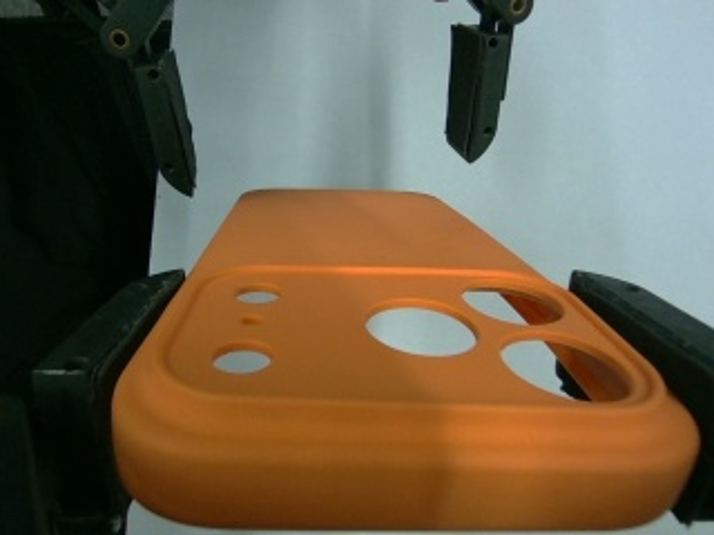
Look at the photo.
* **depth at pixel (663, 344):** 7.2cm
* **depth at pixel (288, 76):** 24.9cm
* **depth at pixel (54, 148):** 28.5cm
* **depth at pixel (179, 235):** 22.8cm
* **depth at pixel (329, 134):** 24.5cm
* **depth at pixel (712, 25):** 28.2cm
